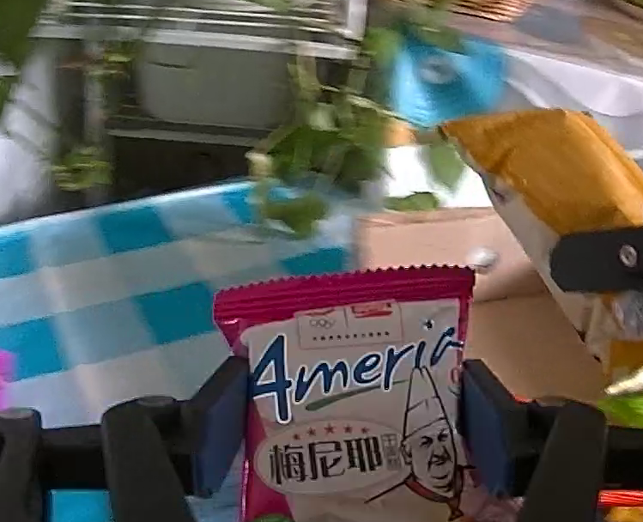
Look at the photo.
At what distance from the camera does point (375, 512) appear, in centimeters?

12.5 cm.

Estimate the camera's range to point (52, 374). Use centimeters.

35.5 cm.

point (318, 167) vs point (152, 345), which is further away

Point (318, 167).

From point (152, 345), how far is point (318, 167), in centimeters?

18.3 cm.

